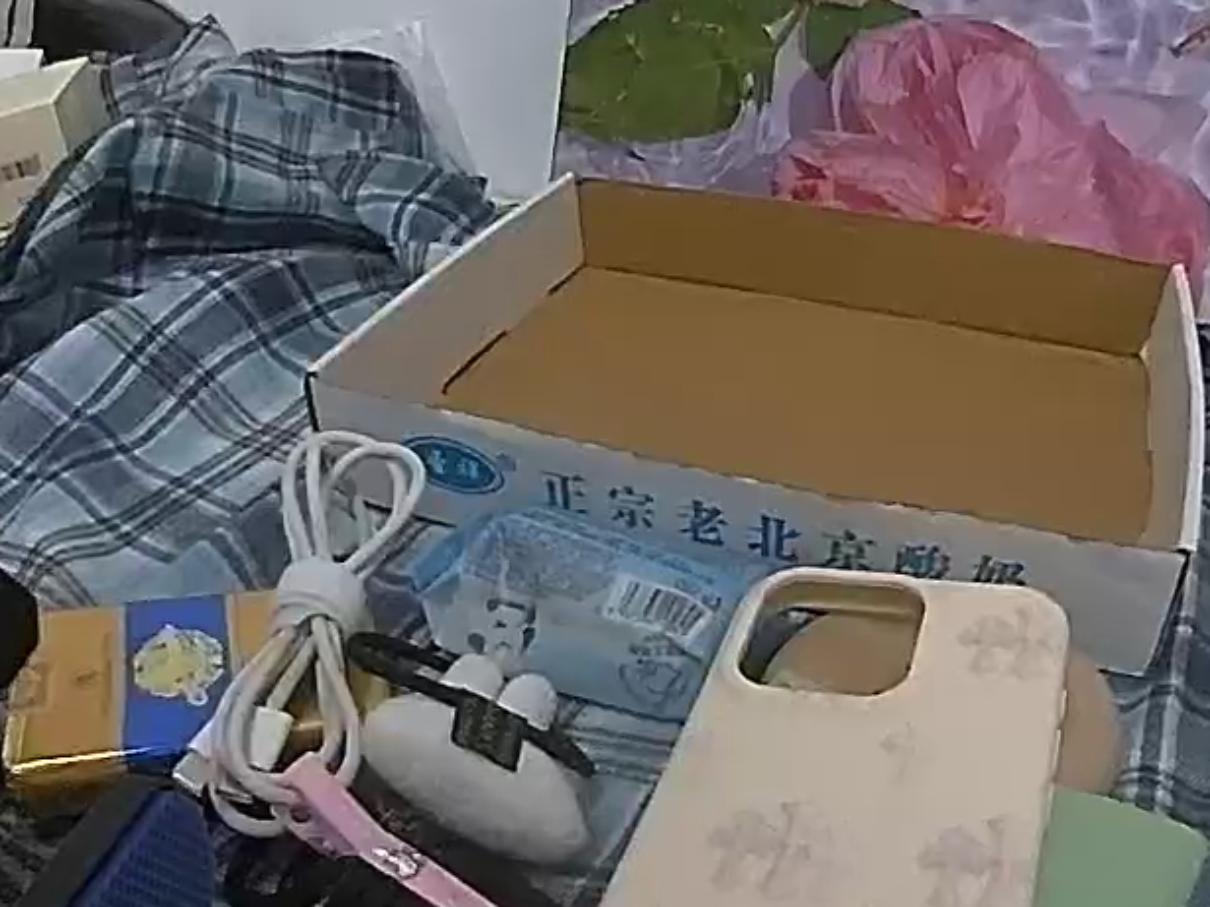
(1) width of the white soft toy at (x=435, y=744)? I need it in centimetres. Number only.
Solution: 3.9
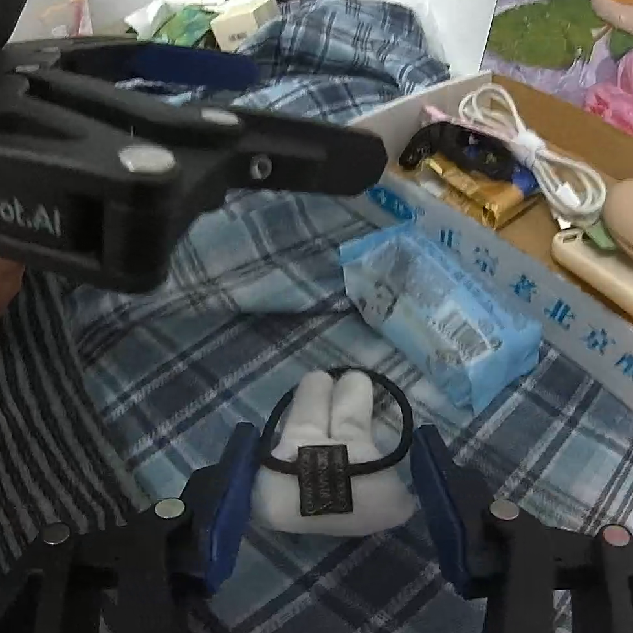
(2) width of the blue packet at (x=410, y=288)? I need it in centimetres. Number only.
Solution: 3.7
